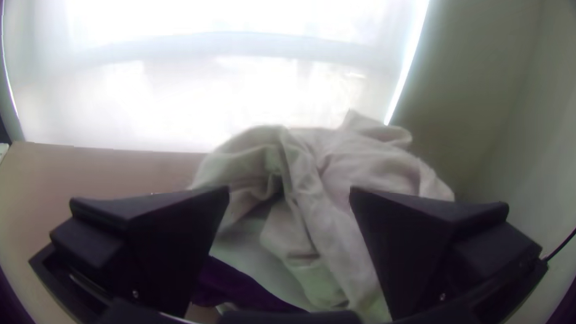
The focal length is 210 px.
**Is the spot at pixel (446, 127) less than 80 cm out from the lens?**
yes

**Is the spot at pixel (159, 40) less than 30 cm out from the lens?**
no

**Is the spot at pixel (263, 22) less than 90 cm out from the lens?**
yes

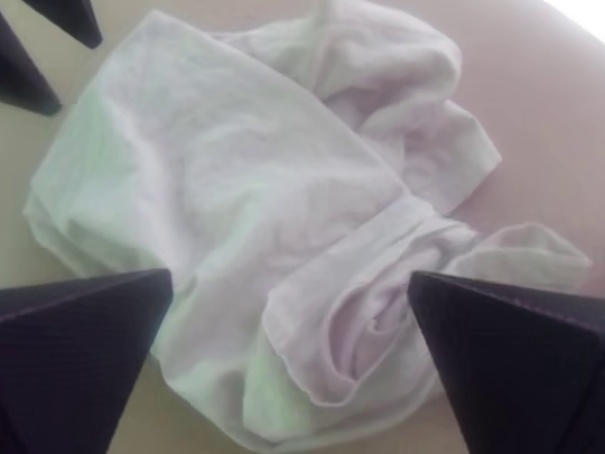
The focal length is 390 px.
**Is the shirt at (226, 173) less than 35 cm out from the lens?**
yes

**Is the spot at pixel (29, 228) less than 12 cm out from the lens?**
no

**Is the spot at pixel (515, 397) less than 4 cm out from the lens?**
no

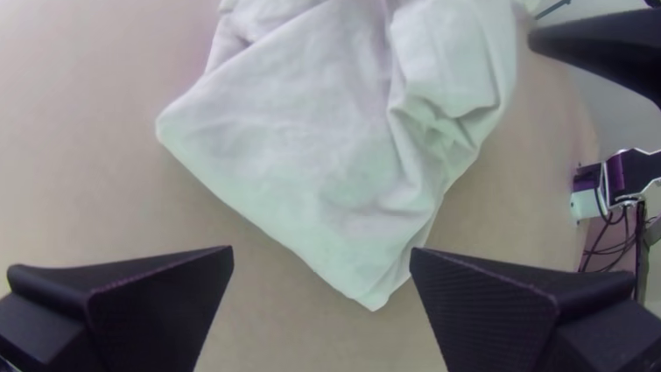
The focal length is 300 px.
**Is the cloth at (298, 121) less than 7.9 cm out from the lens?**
no

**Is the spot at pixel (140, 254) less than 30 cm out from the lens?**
yes

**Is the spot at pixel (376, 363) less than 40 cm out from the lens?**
yes

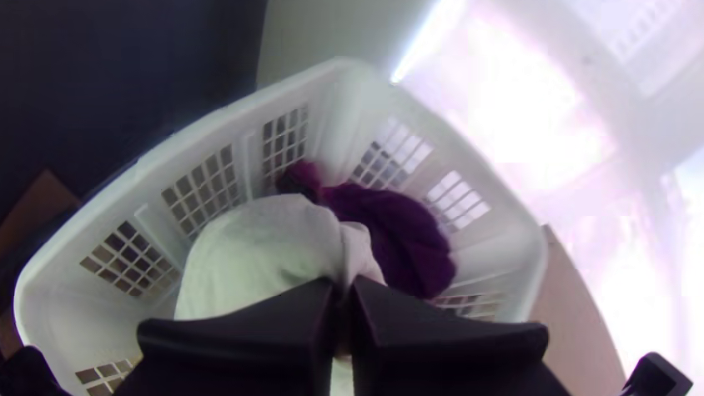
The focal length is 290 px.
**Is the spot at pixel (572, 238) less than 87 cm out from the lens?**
yes

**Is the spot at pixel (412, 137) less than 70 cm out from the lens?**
yes

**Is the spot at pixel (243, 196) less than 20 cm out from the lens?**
no

